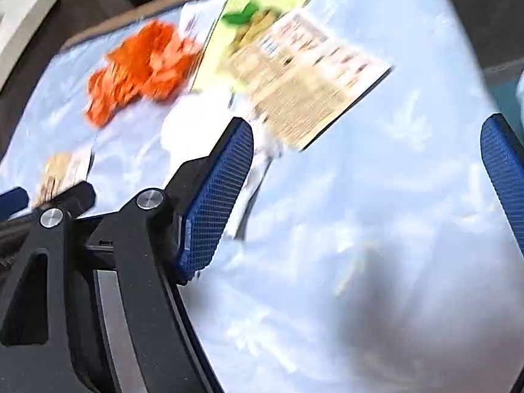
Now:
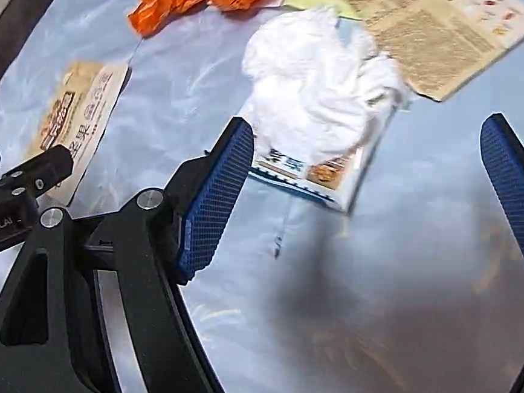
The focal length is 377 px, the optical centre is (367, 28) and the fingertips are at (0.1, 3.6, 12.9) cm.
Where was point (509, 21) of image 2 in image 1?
[360, 73]
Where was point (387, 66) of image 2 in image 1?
[264, 127]
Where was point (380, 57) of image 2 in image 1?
[260, 121]
